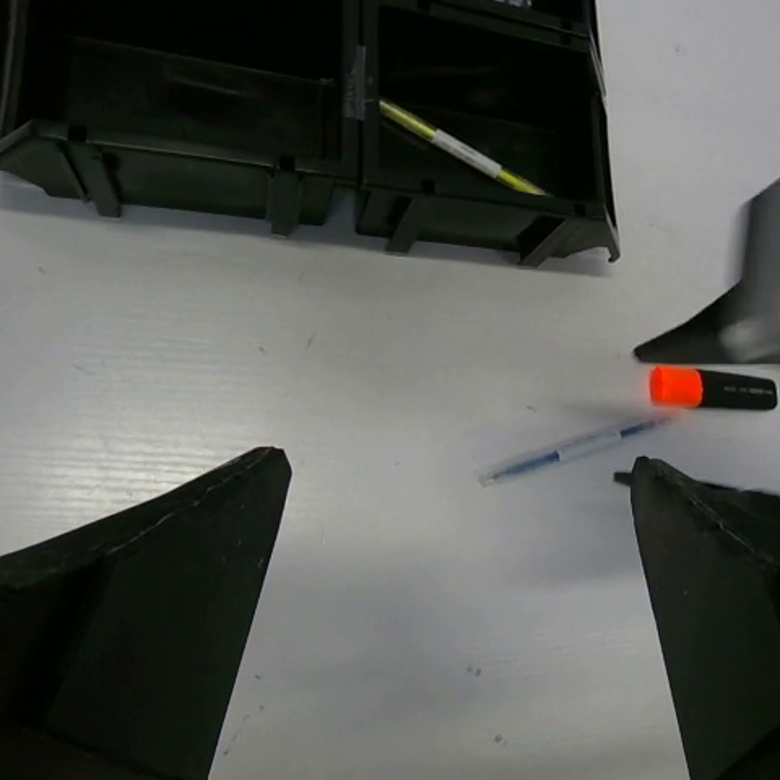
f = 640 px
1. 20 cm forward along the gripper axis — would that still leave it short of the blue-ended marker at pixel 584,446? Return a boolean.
false
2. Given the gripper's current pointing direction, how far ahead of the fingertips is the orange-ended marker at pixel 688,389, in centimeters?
about 20.1 cm
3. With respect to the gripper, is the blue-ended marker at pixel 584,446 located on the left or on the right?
right
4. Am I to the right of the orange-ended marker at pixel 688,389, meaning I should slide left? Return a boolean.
false
